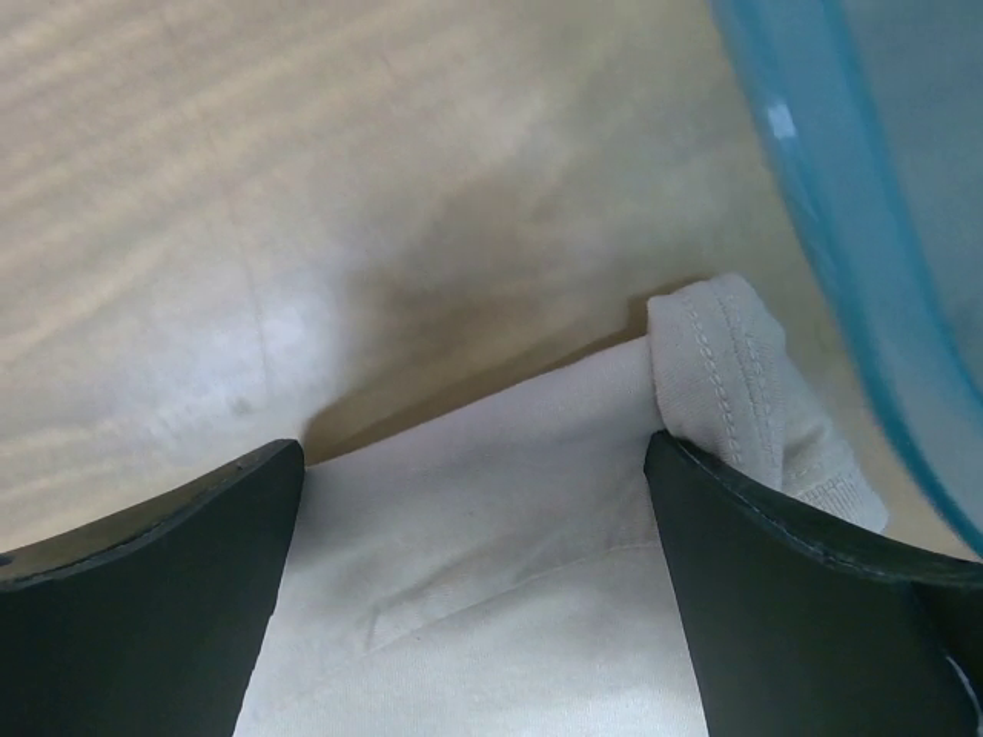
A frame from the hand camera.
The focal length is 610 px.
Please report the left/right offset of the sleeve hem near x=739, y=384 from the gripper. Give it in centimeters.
Right by 5.8 centimeters.
